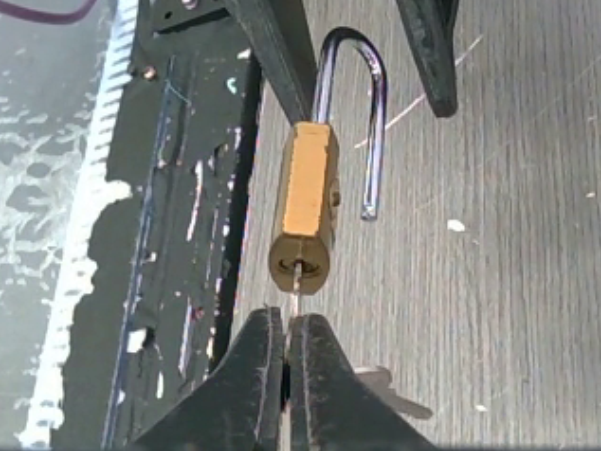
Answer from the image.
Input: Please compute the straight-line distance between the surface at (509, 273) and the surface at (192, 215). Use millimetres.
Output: Just about 185 mm.
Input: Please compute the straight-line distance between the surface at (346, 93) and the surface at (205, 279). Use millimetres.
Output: Just about 121 mm.
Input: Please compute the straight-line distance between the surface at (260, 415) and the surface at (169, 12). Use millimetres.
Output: Just about 436 mm.
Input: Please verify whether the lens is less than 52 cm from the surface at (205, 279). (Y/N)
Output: Y.
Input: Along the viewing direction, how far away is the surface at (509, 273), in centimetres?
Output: About 30.2 cm from the camera.
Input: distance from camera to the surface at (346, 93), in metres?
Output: Somewhere near 0.387 m.
